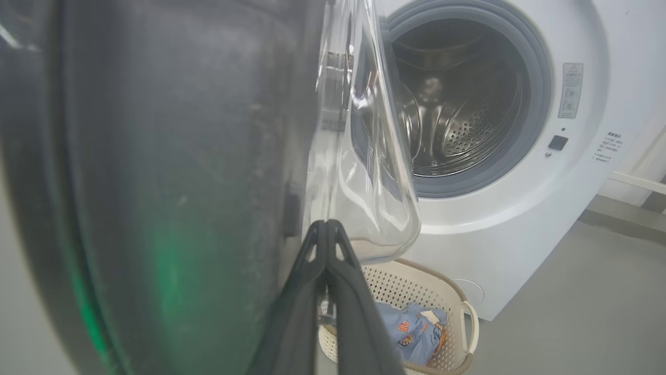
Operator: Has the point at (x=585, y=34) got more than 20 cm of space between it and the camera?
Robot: Yes.
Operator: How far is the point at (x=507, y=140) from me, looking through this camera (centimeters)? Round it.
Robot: ~41 cm.
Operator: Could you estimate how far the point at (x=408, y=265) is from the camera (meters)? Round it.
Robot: ~0.55 m.
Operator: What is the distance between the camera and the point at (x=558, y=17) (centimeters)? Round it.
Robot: ~32 cm.
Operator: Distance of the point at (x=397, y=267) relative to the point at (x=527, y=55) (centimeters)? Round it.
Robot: ~44 cm.
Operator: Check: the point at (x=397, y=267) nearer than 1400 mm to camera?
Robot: Yes.
